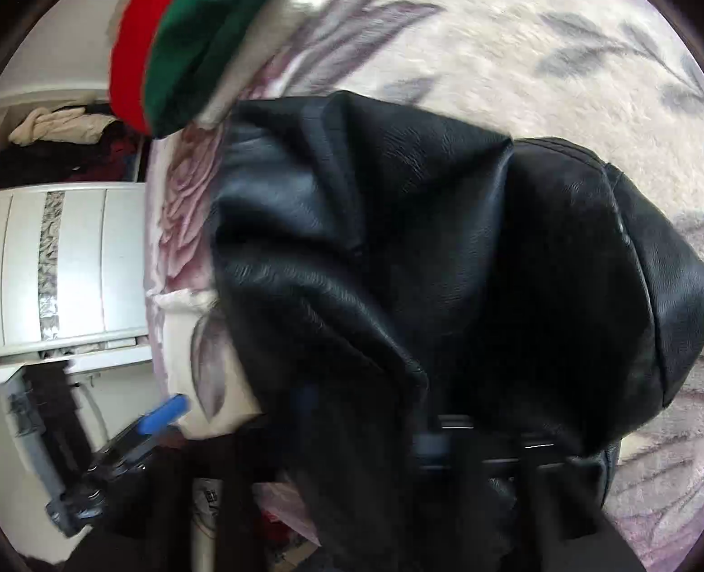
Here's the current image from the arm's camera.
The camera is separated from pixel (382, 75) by 0.199 metres.
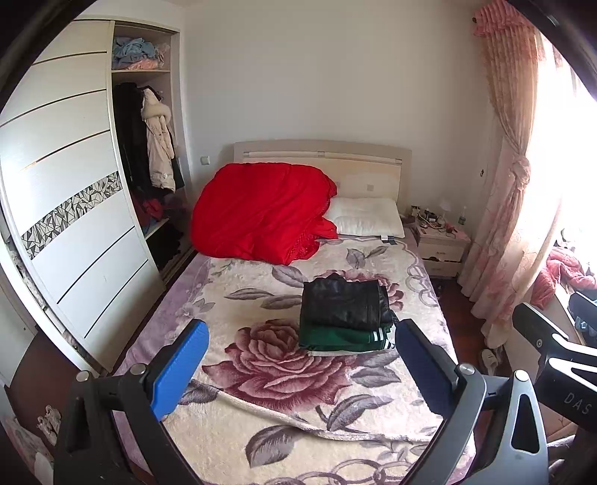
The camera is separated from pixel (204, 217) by 1.386 metres.
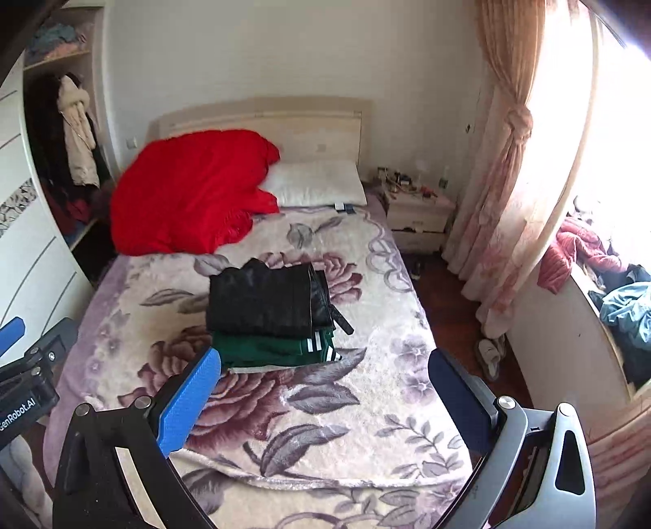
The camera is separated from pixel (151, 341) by 0.789 metres.
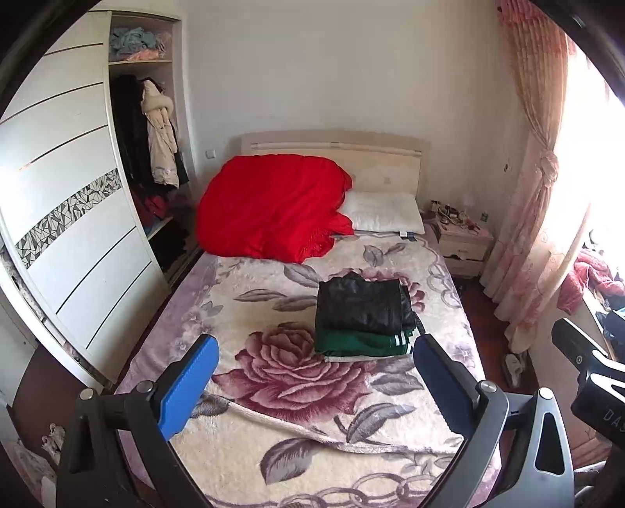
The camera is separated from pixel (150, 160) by 1.498 metres.
